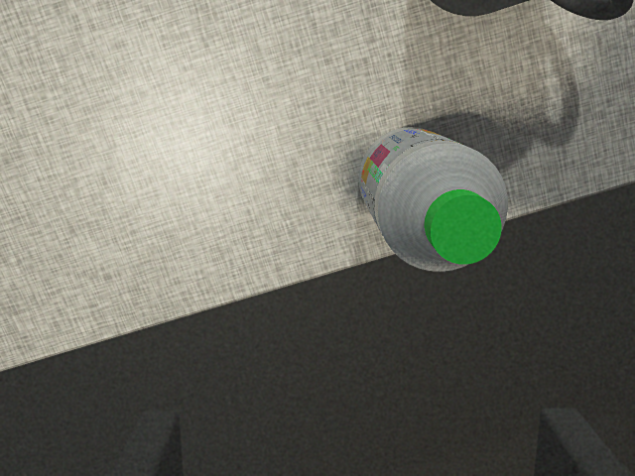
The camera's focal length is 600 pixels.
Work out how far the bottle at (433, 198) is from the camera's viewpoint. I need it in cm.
It's 26.6 cm away.
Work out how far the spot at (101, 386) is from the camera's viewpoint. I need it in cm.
It's 108.8 cm away.
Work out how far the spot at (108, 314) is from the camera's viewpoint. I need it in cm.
It's 40.1 cm away.
